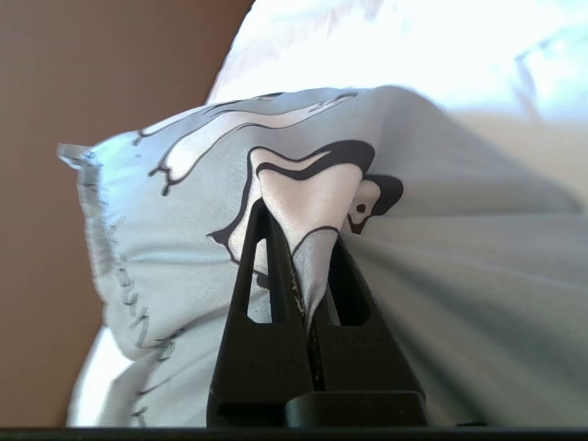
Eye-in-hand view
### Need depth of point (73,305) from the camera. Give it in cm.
128.9

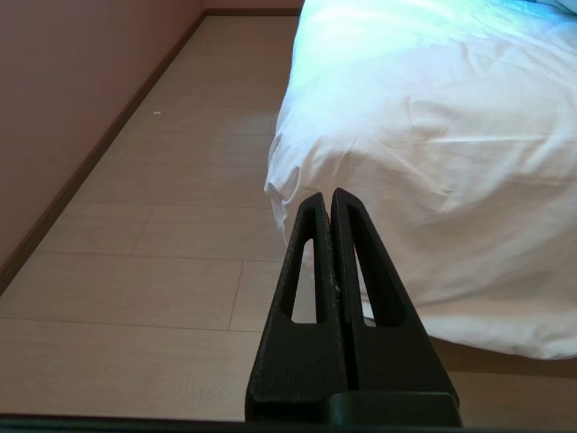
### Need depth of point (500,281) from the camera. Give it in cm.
44.2

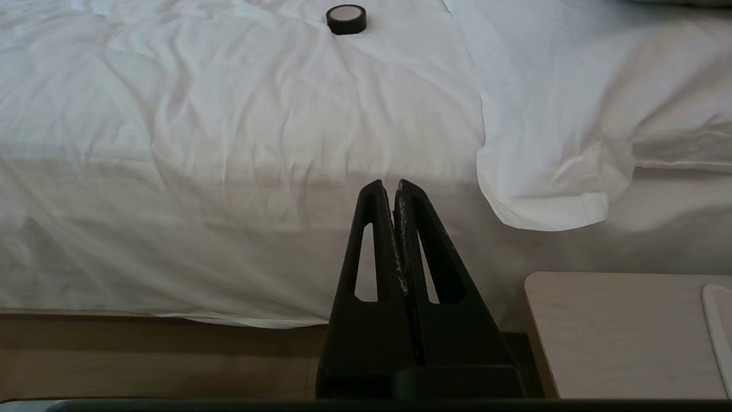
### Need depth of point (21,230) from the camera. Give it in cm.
36.5

